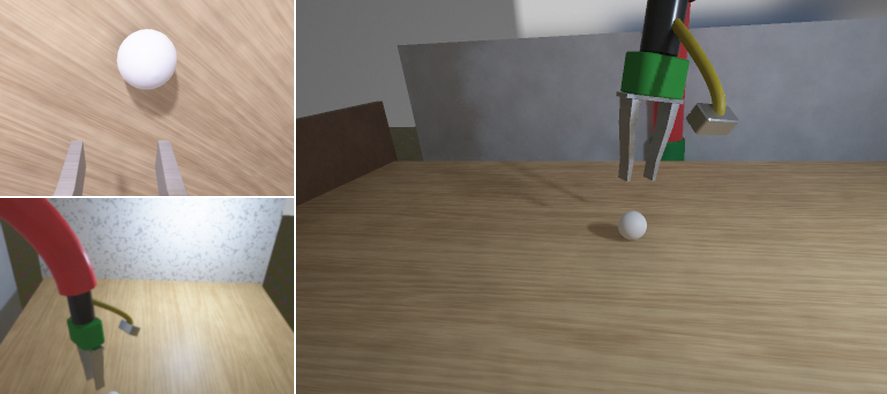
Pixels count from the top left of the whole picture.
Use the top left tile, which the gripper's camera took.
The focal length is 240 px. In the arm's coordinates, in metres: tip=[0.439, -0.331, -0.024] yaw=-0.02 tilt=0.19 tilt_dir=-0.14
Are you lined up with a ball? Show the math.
Ball: at (147, 59)
Spot straight below the gripper: (102, 81)
Gap right in the image ≈ 0.024 m
Gap up in the image ≈ 0.035 m
Image right, in the arm's axes = (cos(yaw), sin(yaw)) = (cos(-0.02), sin(-0.02)) = (1.000, -0.020)
Image up, in the arm's axes = (-sin(yaw), cos(yaw)) = (0.020, 1.000)
Move = gap right × image right + gap up × image up = 0.024 × (1.000, -0.020) + 0.035 × (0.020, 1.000) = (0.025, 0.035) m
Goal = tip + move = (0.439, -0.331) + (0.025, 0.035) = (0.464, -0.296) m
Length of the move = √(0.025² + 0.035²) = 0.043 m
Lined up (within 0.02 m)? 0.043 ≥ 0.02, so no
